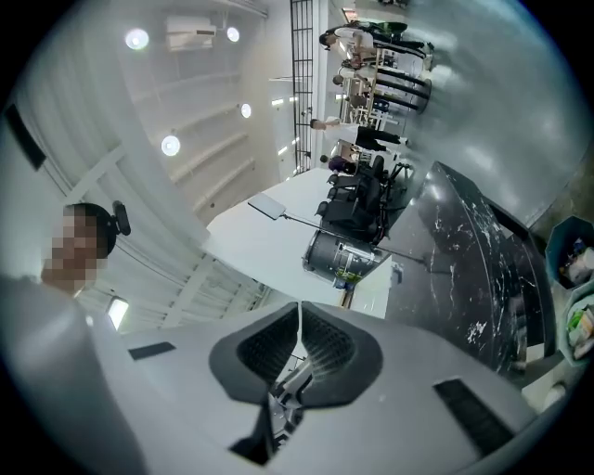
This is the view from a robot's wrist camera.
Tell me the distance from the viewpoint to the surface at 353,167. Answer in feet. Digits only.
9

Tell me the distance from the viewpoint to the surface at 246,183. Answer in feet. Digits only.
23

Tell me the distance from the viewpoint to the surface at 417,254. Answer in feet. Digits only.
1

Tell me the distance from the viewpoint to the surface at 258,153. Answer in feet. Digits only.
22

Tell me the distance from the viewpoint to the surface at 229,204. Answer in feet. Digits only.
21

